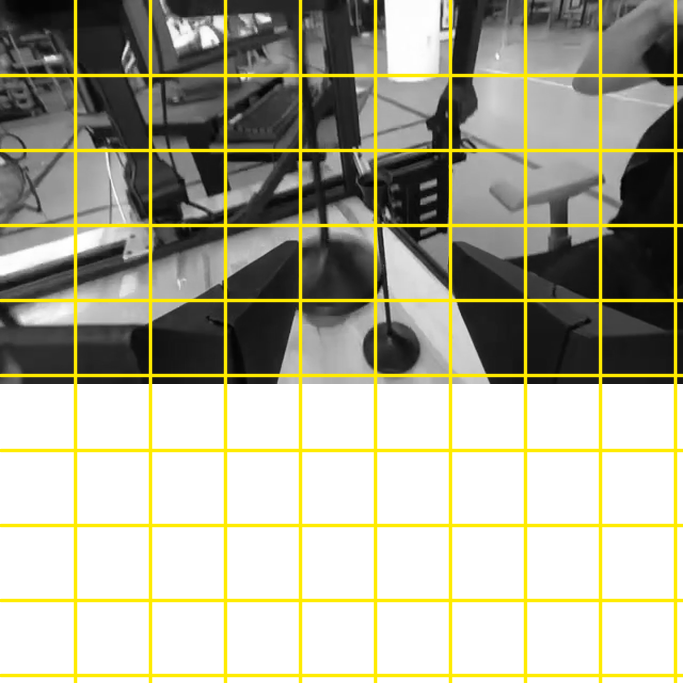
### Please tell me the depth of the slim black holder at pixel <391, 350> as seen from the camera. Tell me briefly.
Somewhere near 412 millimetres.

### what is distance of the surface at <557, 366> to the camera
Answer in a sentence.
That's 61 millimetres.

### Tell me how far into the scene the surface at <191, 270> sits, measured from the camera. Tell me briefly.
Looks like 587 millimetres.

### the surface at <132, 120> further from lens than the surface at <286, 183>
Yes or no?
No

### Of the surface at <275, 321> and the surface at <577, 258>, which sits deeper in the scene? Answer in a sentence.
The surface at <577, 258> lies farther out.

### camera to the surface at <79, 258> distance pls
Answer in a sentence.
The camera is 630 millimetres from the surface at <79, 258>.

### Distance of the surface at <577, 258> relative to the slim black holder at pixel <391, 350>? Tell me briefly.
528 millimetres or so.

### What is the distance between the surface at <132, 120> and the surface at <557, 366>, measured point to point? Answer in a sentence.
The distance is about 580 millimetres.

